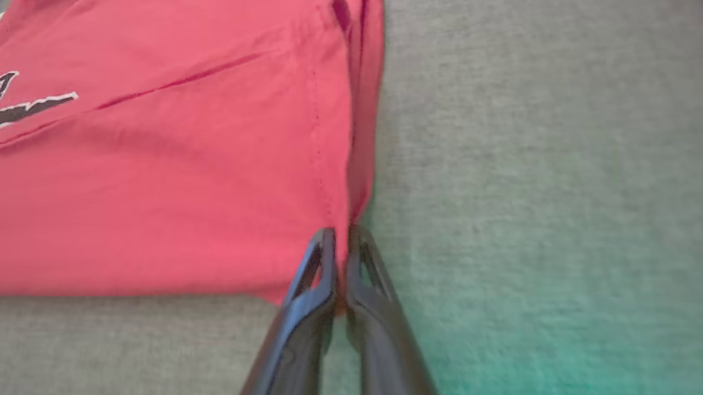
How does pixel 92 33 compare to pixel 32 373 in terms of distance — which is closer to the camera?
pixel 32 373

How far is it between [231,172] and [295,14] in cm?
7.6

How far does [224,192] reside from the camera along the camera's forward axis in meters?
0.126

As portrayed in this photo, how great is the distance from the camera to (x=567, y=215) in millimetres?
95

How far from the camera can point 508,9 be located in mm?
132

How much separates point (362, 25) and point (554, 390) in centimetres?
12.8

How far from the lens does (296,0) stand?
16.7cm

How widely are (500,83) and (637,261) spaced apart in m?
0.061

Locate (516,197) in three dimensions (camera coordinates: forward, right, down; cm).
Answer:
(10.0, 4.2, 0.0)

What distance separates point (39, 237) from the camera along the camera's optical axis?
13.9cm

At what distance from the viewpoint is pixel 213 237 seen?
118 mm

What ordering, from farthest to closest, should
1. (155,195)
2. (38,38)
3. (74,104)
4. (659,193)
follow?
1. (38,38)
2. (74,104)
3. (155,195)
4. (659,193)

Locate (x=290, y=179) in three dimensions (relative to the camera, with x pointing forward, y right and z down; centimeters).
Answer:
(11.9, -1.9, -0.6)

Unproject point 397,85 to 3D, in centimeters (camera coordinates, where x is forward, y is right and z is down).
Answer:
(12.8, 1.5, -3.7)

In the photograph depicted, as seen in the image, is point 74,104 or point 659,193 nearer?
point 659,193

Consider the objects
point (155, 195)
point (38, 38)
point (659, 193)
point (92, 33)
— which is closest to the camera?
point (659, 193)

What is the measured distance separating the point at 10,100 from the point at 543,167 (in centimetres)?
26.1

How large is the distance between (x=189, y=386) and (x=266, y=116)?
8.9 cm

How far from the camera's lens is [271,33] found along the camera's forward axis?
15.8 centimetres

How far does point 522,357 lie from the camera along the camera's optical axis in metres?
0.085

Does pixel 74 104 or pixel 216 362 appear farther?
pixel 74 104

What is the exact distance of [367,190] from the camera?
0.113 metres

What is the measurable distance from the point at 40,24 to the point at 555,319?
0.343 m
